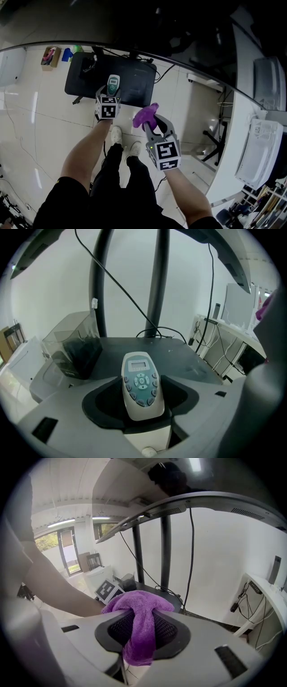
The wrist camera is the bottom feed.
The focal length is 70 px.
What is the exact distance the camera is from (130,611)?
0.298 ft

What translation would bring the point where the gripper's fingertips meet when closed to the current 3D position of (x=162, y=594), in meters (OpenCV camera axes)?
(0.112, 0.071, 0.272)

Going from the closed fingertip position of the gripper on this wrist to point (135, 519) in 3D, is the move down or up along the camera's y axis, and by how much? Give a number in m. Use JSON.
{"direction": "up", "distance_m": 0.238}

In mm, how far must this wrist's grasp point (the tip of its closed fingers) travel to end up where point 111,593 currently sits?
128

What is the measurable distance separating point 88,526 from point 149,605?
3.920 meters

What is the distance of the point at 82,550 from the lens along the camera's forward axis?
7.808 feet

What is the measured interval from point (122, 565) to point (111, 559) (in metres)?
0.477

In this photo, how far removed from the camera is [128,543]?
3.315ft

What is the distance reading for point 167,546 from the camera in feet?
0.990

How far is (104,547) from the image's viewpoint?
5.423 feet

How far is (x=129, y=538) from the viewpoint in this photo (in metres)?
0.964

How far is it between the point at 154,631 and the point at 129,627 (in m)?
0.038

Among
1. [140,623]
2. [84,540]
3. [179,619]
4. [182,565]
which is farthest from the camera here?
[84,540]

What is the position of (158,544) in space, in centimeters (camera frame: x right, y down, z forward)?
(15.3, -32.0, 72.3)

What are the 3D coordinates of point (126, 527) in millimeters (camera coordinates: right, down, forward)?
(-85, -212, 276)

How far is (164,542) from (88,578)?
156.0cm

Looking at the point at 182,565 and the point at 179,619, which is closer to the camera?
the point at 179,619

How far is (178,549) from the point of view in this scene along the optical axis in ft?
1.997

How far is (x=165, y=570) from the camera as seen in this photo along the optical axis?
1.154 ft

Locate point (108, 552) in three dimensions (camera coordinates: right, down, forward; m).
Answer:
(-0.933, -0.527, 1.599)

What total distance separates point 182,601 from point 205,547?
1.648ft

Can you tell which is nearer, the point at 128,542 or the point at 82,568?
the point at 128,542

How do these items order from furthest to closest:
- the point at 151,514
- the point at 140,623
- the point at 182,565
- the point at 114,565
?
the point at 114,565 → the point at 182,565 → the point at 151,514 → the point at 140,623

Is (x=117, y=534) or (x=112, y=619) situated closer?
(x=112, y=619)

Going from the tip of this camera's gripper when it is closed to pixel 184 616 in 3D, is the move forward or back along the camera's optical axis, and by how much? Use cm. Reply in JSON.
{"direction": "back", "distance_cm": 4.2}

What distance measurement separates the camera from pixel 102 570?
1399 millimetres

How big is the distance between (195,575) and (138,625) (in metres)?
0.712
